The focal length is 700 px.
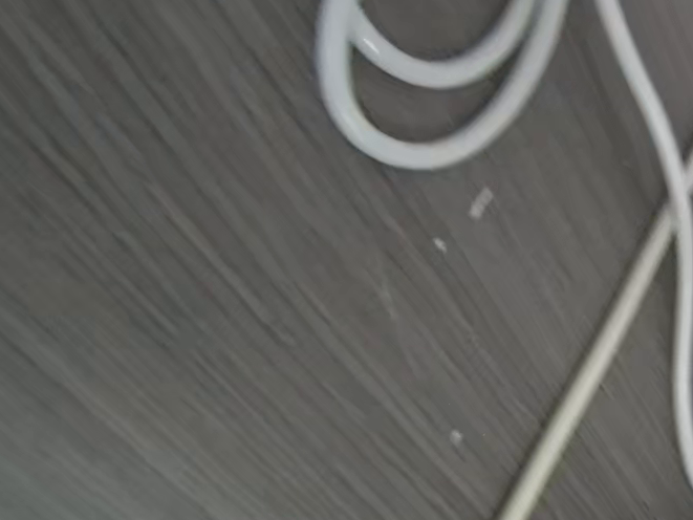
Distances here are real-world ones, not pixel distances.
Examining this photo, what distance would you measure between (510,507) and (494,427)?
2.6 cm

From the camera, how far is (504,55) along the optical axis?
0.206 meters

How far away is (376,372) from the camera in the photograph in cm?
20.7

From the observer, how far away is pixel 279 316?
7.68 inches

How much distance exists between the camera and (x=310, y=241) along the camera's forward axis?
0.645 feet

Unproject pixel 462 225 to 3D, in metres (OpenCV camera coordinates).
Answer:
(0.035, -0.010, 0.215)

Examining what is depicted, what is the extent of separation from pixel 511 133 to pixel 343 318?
0.074 m

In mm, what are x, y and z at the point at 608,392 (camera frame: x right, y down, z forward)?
(94, 46, 246)

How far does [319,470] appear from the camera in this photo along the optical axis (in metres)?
0.203

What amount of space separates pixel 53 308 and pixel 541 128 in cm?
13.5

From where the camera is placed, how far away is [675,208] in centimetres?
23.2

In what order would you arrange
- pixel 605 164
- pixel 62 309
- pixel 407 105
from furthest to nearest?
pixel 605 164
pixel 407 105
pixel 62 309

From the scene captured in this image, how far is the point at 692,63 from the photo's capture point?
25.3cm

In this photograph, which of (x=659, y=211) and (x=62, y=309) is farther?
(x=659, y=211)

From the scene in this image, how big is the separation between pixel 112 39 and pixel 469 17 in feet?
0.293

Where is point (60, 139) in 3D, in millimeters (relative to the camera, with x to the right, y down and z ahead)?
(-53, -23, 175)

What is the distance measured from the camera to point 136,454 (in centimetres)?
18.6

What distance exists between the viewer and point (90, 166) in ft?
0.582

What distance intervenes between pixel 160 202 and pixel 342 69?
5.0 cm

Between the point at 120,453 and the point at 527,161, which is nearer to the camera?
the point at 120,453

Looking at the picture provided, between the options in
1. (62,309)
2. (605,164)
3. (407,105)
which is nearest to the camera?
(62,309)

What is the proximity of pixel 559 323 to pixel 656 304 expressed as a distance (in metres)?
0.049

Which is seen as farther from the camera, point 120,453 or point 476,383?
point 476,383
